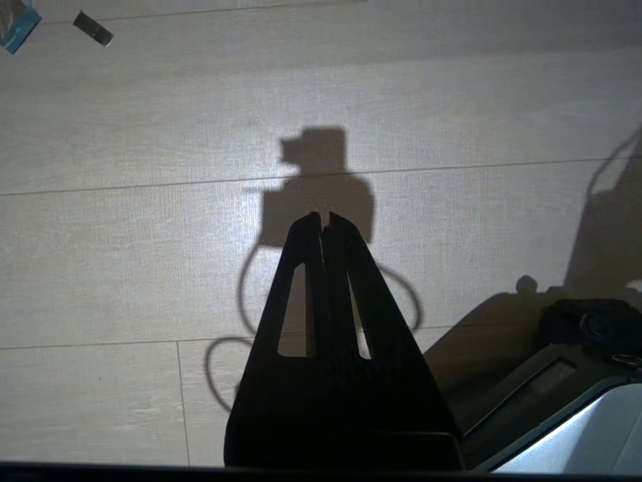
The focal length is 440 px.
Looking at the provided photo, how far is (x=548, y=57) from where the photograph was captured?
531 millimetres

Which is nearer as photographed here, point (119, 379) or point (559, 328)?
point (559, 328)

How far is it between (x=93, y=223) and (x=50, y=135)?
0.388ft

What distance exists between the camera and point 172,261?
0.529 metres

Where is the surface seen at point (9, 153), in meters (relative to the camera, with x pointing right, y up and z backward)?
(-0.383, 0.108, -0.503)

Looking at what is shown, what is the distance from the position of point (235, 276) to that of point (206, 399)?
16.7 cm

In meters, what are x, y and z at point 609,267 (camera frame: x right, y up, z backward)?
(0.354, -0.033, -0.565)

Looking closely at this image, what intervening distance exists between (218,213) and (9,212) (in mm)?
264

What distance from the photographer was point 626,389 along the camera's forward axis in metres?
0.315

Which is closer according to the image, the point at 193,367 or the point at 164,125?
the point at 164,125

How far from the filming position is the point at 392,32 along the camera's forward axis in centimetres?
51.6

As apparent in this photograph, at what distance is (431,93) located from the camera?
1.730 ft

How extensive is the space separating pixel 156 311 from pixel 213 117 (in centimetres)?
25.1

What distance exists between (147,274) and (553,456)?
0.449 m

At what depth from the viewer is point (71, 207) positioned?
514mm

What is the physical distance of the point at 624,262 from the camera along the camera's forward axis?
1.854 feet

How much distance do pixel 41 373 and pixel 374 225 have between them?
47.2 cm

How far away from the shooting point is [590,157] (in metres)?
0.548

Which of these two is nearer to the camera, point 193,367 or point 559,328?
point 559,328

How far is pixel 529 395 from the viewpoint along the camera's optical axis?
35.9cm

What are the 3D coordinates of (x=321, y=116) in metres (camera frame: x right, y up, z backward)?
(-0.001, 0.148, -0.522)
